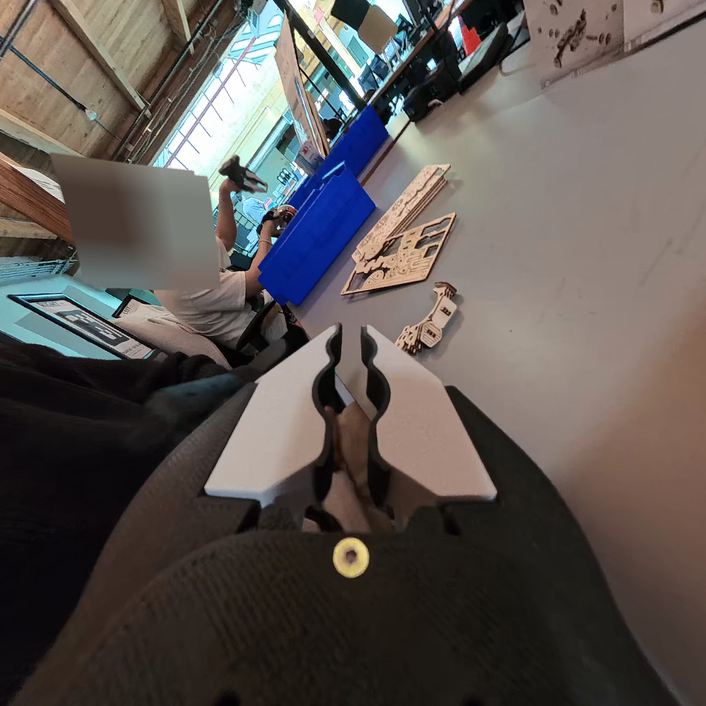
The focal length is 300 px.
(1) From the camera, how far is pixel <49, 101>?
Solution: approx. 344.5 centimetres
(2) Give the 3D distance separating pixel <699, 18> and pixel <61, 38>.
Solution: approx. 536.9 centimetres
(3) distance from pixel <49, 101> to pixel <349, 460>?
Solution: approx. 563.4 centimetres
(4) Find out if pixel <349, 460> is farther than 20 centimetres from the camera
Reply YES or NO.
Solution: YES
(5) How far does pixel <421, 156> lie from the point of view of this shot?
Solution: approx. 56.3 centimetres
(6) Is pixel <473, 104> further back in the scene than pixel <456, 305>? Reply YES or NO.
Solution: YES
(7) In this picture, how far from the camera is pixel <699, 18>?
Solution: approx. 21.7 centimetres
